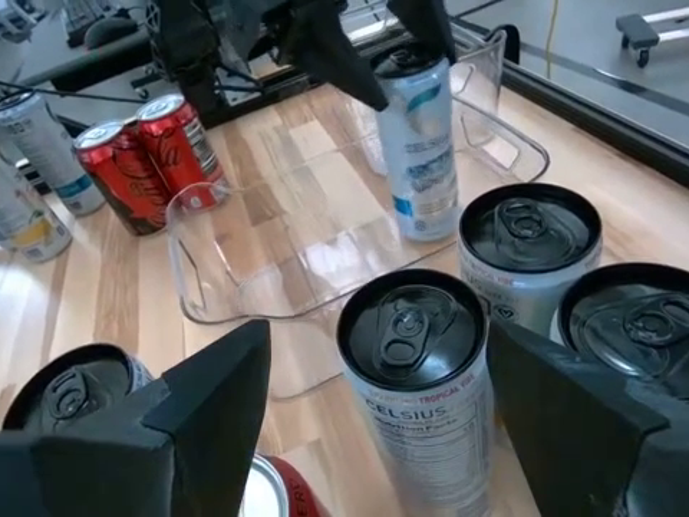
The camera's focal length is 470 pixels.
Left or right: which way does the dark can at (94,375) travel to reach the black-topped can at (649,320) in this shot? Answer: Right
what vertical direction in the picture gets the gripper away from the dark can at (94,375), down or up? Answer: Up
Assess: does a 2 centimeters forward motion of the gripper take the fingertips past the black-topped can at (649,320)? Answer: No
